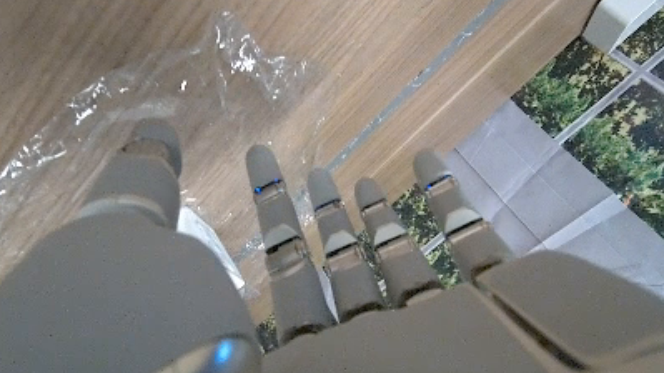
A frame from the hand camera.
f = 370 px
From the camera's point of view, is the spot at pixel (564,114) or the spot at pixel (476,27) farther away? Reply in plain English. -> My answer is the spot at pixel (564,114).
Which is further off, the spot at pixel (433,75) or the spot at pixel (583,22)? Reply in plain English. -> The spot at pixel (583,22), it's more distant.
How do the spot at pixel (14,25) and the spot at pixel (133,89) compare, which is closer to the camera? Reply in plain English. -> The closer one is the spot at pixel (14,25).
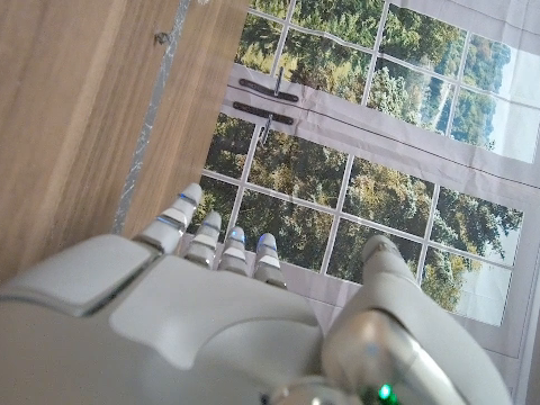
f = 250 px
From the camera's point of view, is the spot at pixel (90,164) or the spot at pixel (234,206) farther away? Reply in plain English. -> My answer is the spot at pixel (234,206).
Which is further off, the spot at pixel (347,233) or the spot at pixel (17,48)? Reply in plain English. -> The spot at pixel (347,233), it's more distant.
How do the spot at pixel (279,17) and the spot at pixel (145,188) compare, which is closer to the camera? Reply in plain English. -> The closer one is the spot at pixel (145,188).
